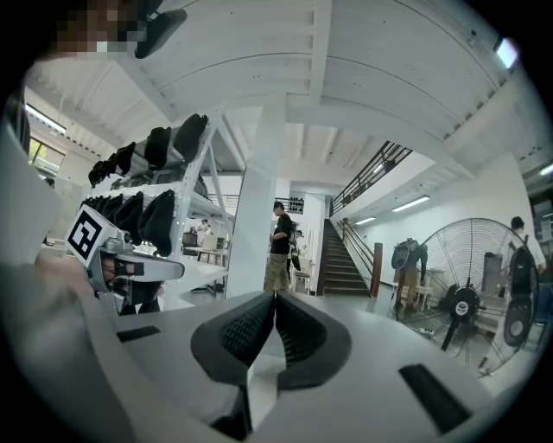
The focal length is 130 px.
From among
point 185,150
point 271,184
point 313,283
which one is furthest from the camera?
point 313,283

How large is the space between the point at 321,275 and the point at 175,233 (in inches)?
111.61

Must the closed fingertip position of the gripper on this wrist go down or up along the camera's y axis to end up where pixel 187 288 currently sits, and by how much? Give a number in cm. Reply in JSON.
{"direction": "down", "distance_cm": 25.2}

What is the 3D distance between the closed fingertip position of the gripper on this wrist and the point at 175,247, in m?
0.461

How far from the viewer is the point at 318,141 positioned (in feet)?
16.624

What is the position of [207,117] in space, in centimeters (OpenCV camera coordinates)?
(-33.2, -51.9, 48.7)

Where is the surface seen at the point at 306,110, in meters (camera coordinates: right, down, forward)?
(0.323, -1.190, 1.093)

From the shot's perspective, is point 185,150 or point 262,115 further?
point 262,115

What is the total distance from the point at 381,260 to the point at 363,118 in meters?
2.916

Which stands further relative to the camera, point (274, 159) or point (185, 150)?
point (274, 159)

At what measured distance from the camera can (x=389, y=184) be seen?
7.328 ft

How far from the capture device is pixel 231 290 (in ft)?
2.631

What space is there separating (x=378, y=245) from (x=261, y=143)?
325.5 centimetres

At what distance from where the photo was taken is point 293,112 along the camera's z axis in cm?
113.0

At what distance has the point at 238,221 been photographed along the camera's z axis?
86.4 centimetres

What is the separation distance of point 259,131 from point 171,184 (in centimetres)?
89.1

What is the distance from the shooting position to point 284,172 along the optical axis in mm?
6760

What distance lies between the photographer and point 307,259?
3.080 m

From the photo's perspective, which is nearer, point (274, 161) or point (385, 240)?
point (274, 161)

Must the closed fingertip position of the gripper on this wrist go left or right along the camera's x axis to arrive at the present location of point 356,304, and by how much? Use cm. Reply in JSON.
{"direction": "right", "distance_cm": 158.9}

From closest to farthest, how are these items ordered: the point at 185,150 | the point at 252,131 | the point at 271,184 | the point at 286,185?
the point at 185,150 → the point at 271,184 → the point at 252,131 → the point at 286,185

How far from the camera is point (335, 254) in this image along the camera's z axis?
12.738ft

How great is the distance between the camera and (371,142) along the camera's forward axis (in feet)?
13.398

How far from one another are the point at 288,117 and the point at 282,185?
5.693 m

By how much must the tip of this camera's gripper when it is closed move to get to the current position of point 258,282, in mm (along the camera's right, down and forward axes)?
(-106, 346, 716)

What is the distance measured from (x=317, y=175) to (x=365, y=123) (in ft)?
19.111

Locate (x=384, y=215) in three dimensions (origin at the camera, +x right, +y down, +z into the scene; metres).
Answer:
(3.753, -0.282, 3.674)
